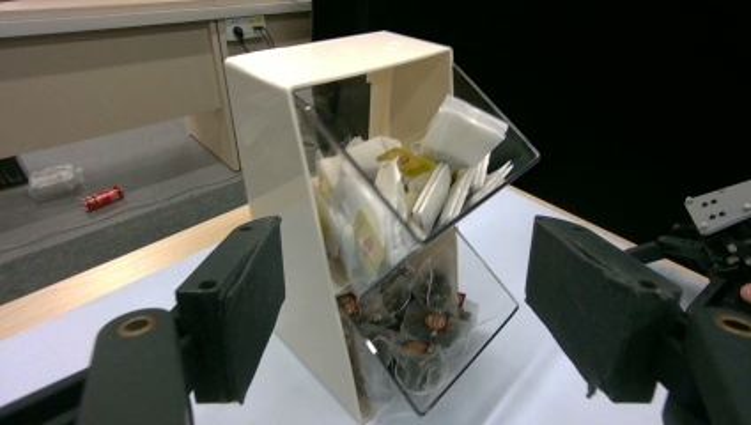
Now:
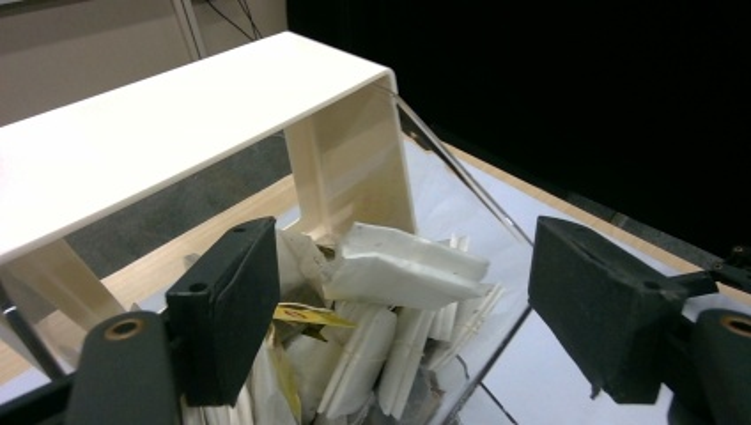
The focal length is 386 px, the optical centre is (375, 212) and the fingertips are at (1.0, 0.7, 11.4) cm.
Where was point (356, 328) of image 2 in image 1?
[433, 171]
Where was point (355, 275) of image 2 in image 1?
[442, 127]
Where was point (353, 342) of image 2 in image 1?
[431, 179]
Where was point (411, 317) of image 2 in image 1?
[460, 176]
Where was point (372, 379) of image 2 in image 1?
[439, 205]
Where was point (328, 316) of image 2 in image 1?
[419, 162]
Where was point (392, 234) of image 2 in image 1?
[463, 105]
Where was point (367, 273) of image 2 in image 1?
[448, 126]
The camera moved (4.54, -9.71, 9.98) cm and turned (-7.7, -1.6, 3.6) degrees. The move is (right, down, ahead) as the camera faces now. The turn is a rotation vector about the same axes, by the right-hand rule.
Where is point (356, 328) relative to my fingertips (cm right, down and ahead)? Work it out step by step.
In image 1: (433, 171)
Lens distortion: small
Corrected for the turn = (433, 171) rotated by (7.7, 1.6, -3.6) degrees = (441, 113)
Shift in y = 113 - 328 = -215 px
Pixels from centre = 113 - 212 = -99 px
Depth = (focal length * move down - pixels from centre * move ahead) / shift = (386 * (-9.71) - (-99) * 9.98) / (-215) = (-3748.06 - (-988.02)) / (-215) = -2760.04 / (-215) = 12.8 cm
Right of the camera = (x - centre x) * depth / focal length = (356 - 375) * 12.8 / 386 = -0.6 cm
Down from the camera = (y - centre y) * depth / focal length = (328 - 212) * 12.8 / 386 = 3.8 cm
Offset = (right, down, depth) - fingertips = (-0.6, 3.8, 12.8) - (1.0, 0.7, 11.4) = (-1.6, 3.1, 1.4) cm
Between the fingers? no
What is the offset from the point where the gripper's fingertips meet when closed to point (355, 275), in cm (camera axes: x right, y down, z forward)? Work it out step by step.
In image 1: (442, 127)
Lens distortion: small
Corrected for the turn = (442, 127) rotated by (7.7, 1.6, -3.6) degrees = (449, 65)
Shift in y = 65 - 275 = -210 px
Pixels from centre = 65 - 212 = -147 px
Depth = (focal length * move down - pixels from centre * move ahead) / shift = (386 * (-9.71) - (-147) * 9.98) / (-210) = (-3748.06 - (-1467.06)) / (-210) = -2281 / (-210) = 10.9 cm
Right of the camera = (x - centre x) * depth / focal length = (355 - 375) * 10.9 / 386 = -0.6 cm
Down from the camera = (y - centre y) * depth / focal length = (275 - 212) * 10.9 / 386 = 1.8 cm
Offset = (right, down, depth) - fingertips = (-0.6, 1.8, 10.9) - (1.0, 0.7, 11.4) = (-1.6, 1.1, -0.5) cm
Between the fingers? yes
